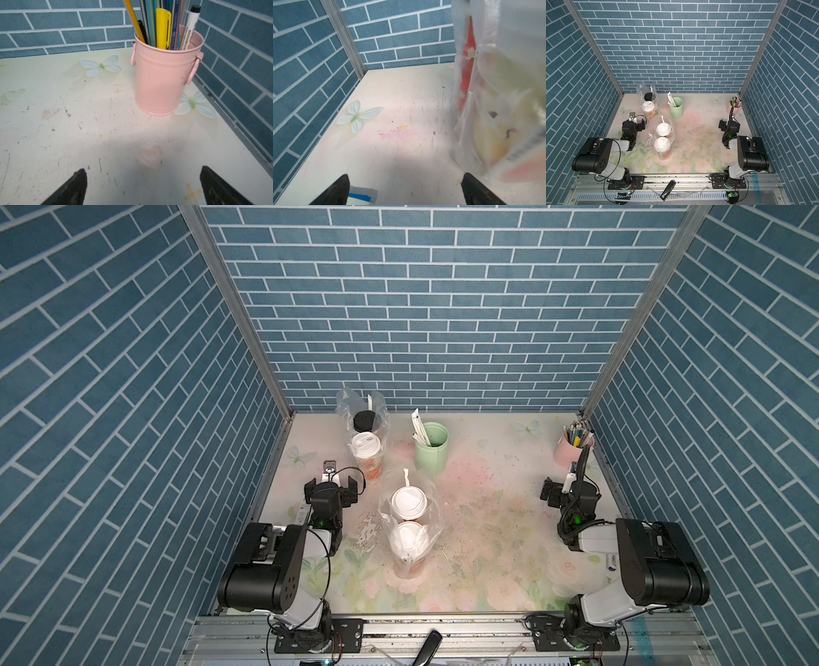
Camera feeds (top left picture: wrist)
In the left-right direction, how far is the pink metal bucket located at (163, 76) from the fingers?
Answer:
About 1.2 in to the right.
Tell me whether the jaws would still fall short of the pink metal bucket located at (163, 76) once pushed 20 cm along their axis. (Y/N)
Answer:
N
